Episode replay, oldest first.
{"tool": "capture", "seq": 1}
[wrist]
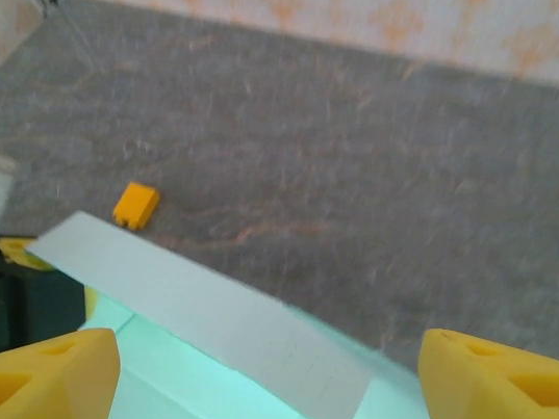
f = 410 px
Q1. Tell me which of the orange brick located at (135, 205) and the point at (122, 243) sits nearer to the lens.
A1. Comparing the orange brick located at (135, 205) with the point at (122, 243), the nearer to the camera is the point at (122, 243).

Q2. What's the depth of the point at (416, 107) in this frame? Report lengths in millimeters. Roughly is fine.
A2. The point at (416, 107) is at a depth of 443 millimeters.

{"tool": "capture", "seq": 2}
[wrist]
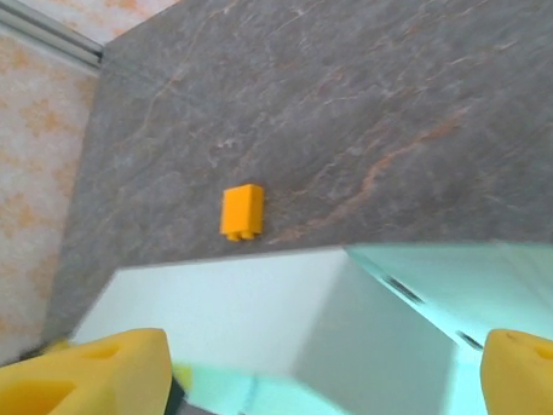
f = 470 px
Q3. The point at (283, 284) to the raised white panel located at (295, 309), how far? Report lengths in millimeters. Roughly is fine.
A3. distance from the point at (283, 284) to the raised white panel located at (295, 309) is roughly 13 millimeters

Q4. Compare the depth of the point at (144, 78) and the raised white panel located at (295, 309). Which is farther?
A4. From the camera's viewpoint, the farther of the point at (144, 78) and the raised white panel located at (295, 309) is the point at (144, 78).

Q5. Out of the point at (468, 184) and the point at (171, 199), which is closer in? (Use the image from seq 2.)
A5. Looking at the point at (468, 184) and the point at (171, 199), what sits nearer the lens is the point at (468, 184).

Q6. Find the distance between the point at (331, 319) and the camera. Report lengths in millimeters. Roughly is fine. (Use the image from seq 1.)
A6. The point at (331, 319) sits 353 millimeters from the camera.

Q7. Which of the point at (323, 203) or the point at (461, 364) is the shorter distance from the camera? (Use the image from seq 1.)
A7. When the point at (323, 203) and the point at (461, 364) are compared by distance to the camera, the closer is the point at (461, 364).

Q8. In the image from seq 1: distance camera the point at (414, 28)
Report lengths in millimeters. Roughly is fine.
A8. The estimated depth of the point at (414, 28) from the camera is 451 millimeters.

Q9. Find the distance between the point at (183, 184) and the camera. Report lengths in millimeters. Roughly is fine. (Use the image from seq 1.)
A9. The depth of the point at (183, 184) is 432 millimeters.

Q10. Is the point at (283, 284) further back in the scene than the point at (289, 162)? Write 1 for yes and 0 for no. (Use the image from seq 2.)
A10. 0

